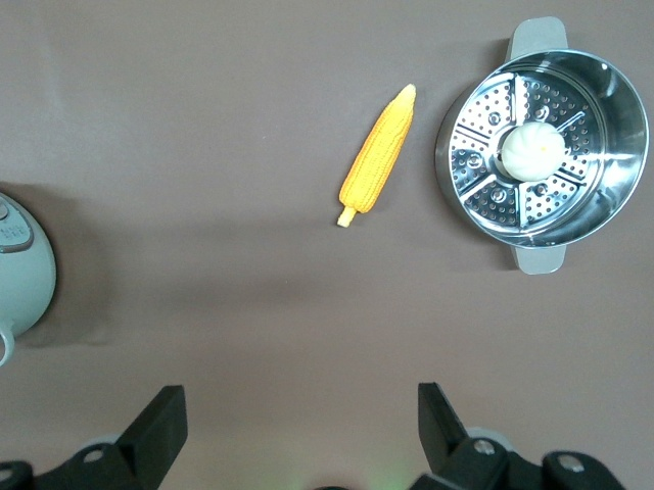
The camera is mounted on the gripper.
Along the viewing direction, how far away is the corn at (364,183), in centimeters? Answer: 53.2 centimeters
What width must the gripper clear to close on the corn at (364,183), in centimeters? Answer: 4.8 centimeters
